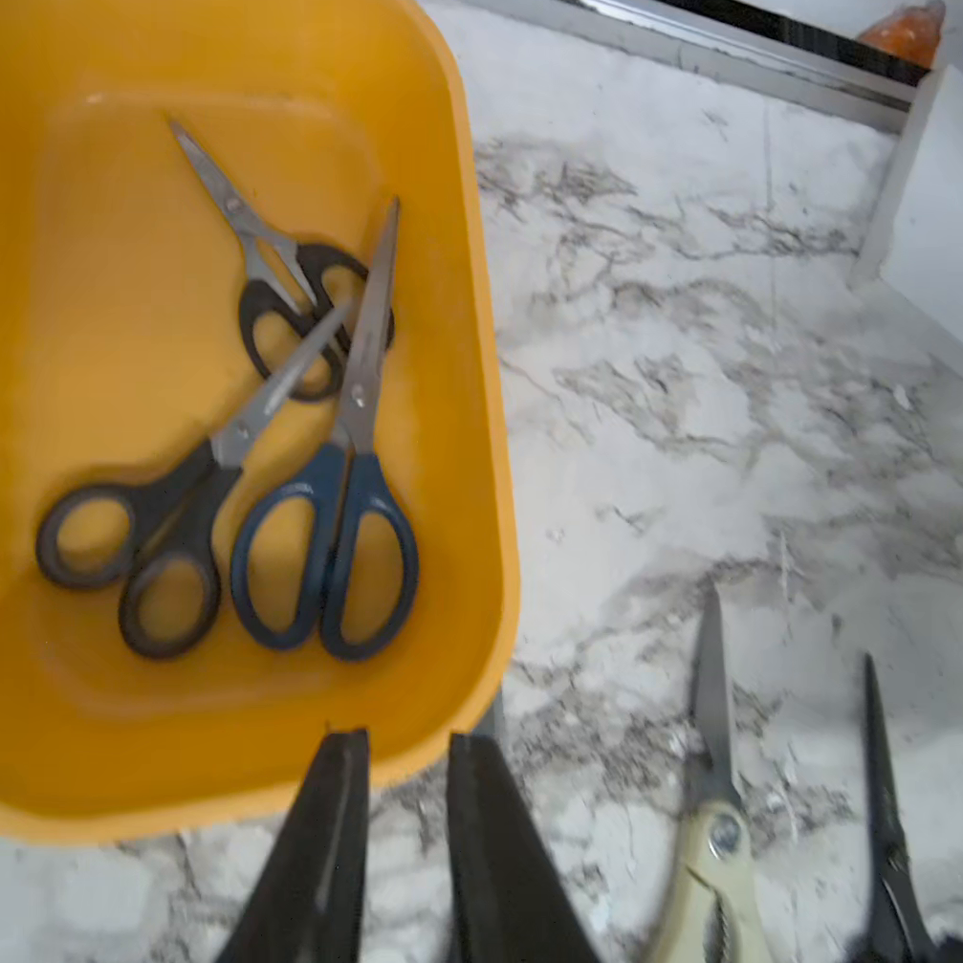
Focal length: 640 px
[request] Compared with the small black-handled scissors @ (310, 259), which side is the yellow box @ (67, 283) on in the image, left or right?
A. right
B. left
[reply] B
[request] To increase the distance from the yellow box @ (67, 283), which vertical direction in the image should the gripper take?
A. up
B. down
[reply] B
